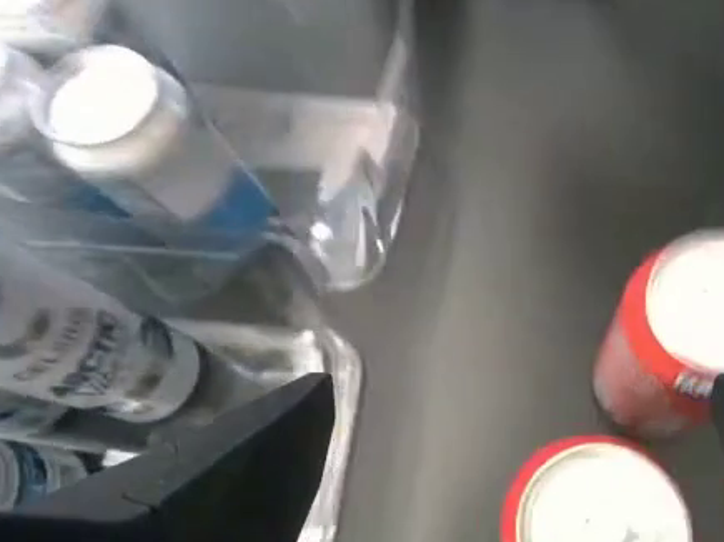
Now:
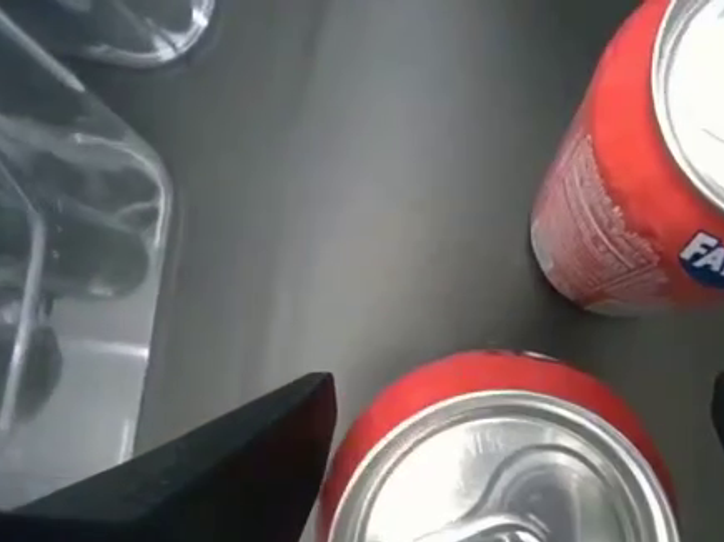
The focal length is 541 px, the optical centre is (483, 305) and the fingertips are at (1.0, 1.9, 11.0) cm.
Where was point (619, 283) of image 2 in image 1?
[650, 408]
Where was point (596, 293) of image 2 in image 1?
[640, 417]
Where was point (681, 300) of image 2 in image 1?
[685, 412]
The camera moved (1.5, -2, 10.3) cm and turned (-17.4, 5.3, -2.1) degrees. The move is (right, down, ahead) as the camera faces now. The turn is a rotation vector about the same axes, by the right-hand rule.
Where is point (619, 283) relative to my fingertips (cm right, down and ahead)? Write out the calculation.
In image 1: (650, 408)
Lens distortion: small
With the camera's turn undone = (650, 408) rotated by (17.4, -5.3, 2.1) degrees = (594, 247)
Parallax in y = 247 - 283 = -36 px
Pixels from centre = 247 - 305 = -58 px
Depth = (focal length * move down - pixels from centre * move ahead) / parallax = (541 * (-2) - (-58) * 10.3) / (-36) = (-1082 - (-597.4)) / (-36) = -484.6 / (-36) = 13.5 cm
Right of the camera = (x - centre x) * depth / focal length = (619 - 483) * 13.5 / 541 = 3.4 cm
Down from the camera = (y - centre y) * depth / focal length = (283 - 305) * 13.5 / 541 = -0.5 cm
From the fingertips = (right, down, depth) - fingertips = (3.4, -0.5, 13.5) - (1.0, 1.9, 11.0) = (2.4, -2.4, 2.5) cm
Between the fingers? no
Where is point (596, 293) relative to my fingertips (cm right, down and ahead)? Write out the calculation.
In image 1: (640, 417)
Lens distortion: small, but the parallax is too slight for a reliable depth
Depth ≈ 15.7 cm
Right of the camera = (x - centre x) * depth / focal length = (596 - 483) * 15.7 / 541 = 3.3 cm
Down from the camera = (y - centre y) * depth / focal length = (293 - 305) * 15.7 / 541 = -0.3 cm
From the fingertips = (right, down, depth) - fingertips = (3.3, -0.3, 15.7) - (1.0, 1.9, 11.0) = (2.3, -2.2, 4.7) cm
Between the fingers? no
